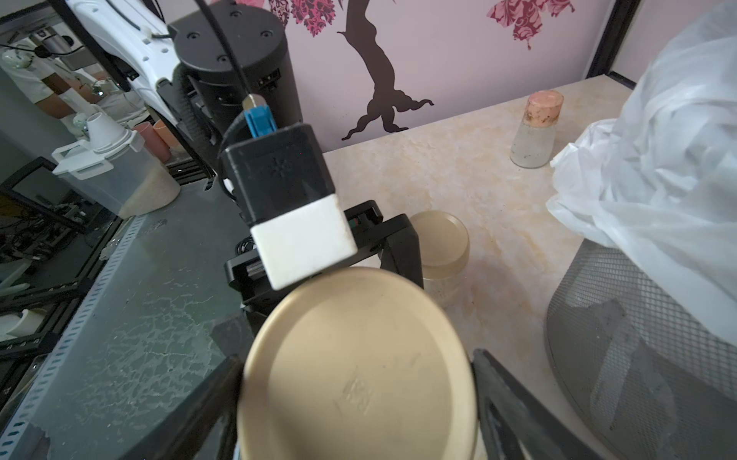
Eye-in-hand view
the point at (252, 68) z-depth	5.1 inches.
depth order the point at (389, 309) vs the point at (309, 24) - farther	The point at (309, 24).
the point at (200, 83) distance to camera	5.3 inches.
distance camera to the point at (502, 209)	17.5 inches.
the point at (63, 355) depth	18.1 inches.
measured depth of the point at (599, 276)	8.1 inches.
